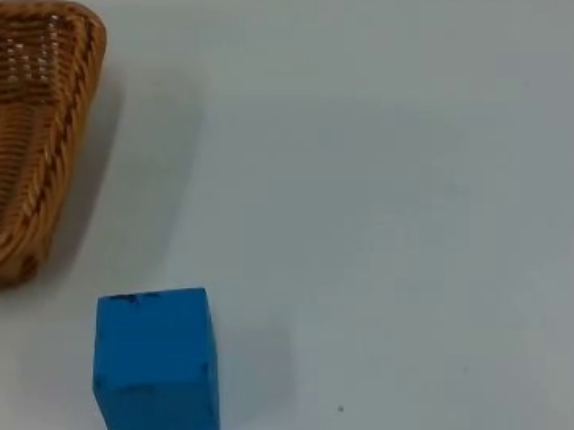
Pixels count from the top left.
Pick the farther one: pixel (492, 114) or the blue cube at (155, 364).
Pixel (492, 114)
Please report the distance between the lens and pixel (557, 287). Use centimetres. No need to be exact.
Approx. 48 centimetres
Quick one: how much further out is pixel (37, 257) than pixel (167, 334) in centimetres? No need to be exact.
Approx. 6 centimetres
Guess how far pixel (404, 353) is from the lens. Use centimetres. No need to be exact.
Approx. 46 centimetres
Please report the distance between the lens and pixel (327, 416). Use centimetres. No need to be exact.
Approx. 43 centimetres
